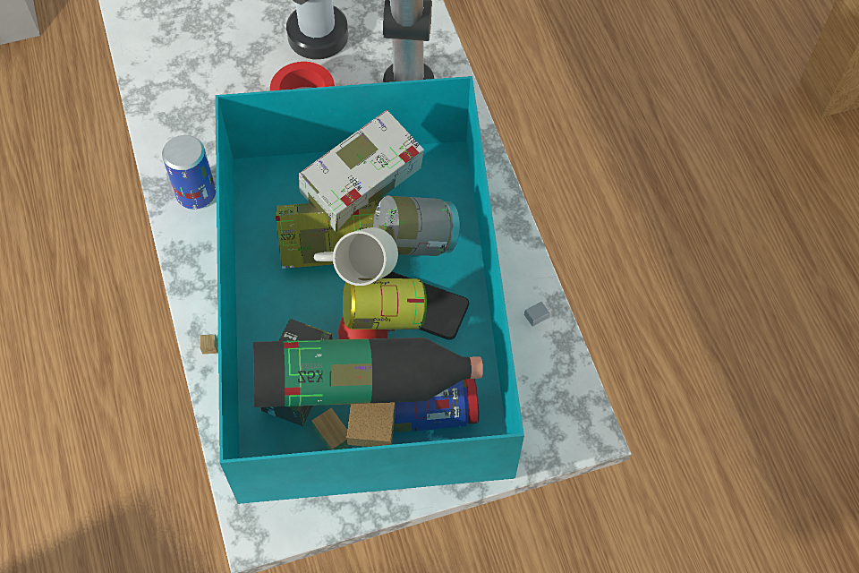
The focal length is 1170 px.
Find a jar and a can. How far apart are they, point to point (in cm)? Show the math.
Jar: pixel (419, 225), depth ≈ 173.0 cm
Can: pixel (385, 304), depth ≈ 166.1 cm
Gap across the image ≈ 12.6 cm
Depth gap = 173.0 − 166.1 = 6.9 cm
Distance = √(gap across the image² + depth gap²) = √(12.6² + 6.9²) = 14.4 cm
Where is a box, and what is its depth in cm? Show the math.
Pixel: (361, 169)
Edges: (313, 205), (409, 134)
Size in the image = √((409 − 313)² + (205 − 134)²) = 119 px
Real size ≈ 18.5 cm
Depth = focal length × real size / size in the image = 1170 × 18.5 / 119 = 181.9 cm
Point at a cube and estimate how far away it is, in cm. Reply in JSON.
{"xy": [208, 344], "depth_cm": 176.6}
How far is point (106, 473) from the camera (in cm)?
249.7
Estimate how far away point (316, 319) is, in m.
1.81
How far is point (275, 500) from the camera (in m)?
1.67
